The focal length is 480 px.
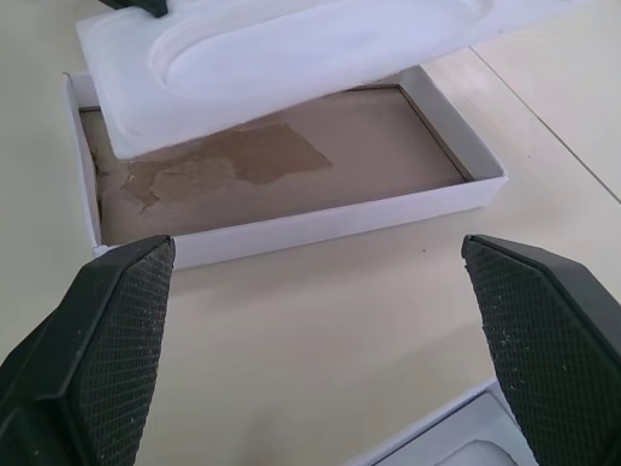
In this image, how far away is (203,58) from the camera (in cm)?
16.5

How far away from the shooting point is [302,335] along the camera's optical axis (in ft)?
0.56

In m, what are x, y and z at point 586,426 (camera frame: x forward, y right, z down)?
(0.066, 0.037, 0.026)

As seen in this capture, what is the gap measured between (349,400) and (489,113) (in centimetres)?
19.5

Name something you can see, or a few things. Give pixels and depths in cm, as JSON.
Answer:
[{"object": "box", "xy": [284, 188], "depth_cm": 21.7}, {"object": "tray", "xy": [320, 31], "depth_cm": 17.6}]

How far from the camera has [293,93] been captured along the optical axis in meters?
0.15

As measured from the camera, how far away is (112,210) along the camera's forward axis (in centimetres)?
18.8

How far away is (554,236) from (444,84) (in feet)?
0.37

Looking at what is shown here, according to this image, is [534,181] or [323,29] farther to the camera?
[534,181]

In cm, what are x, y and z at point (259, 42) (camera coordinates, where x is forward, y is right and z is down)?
(17.2, -1.9, -7.0)

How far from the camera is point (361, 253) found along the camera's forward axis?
0.20 metres

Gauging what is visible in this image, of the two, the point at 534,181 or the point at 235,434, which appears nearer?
the point at 235,434

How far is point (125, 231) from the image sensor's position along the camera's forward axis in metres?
0.18

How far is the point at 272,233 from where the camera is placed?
18.5 cm

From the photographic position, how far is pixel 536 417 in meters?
0.08

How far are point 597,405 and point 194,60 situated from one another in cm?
15.2

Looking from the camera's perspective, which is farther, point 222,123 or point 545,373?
point 222,123

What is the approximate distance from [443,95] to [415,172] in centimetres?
5.1
